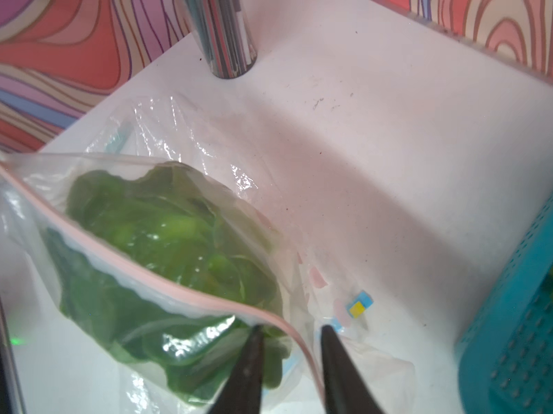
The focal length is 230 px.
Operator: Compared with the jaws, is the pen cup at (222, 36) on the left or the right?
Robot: Pretty sure it's left.
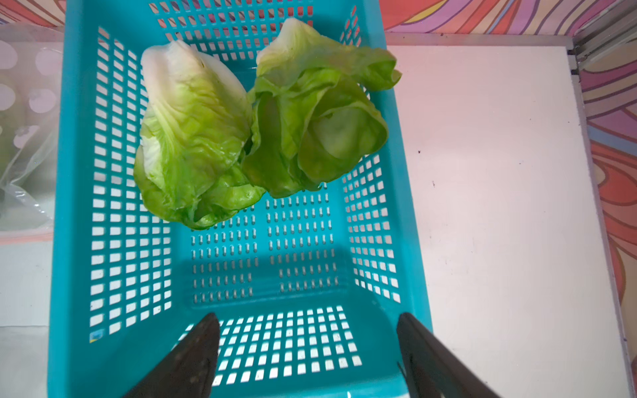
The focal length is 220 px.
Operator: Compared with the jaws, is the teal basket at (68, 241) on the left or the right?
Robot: Pretty sure it's left.
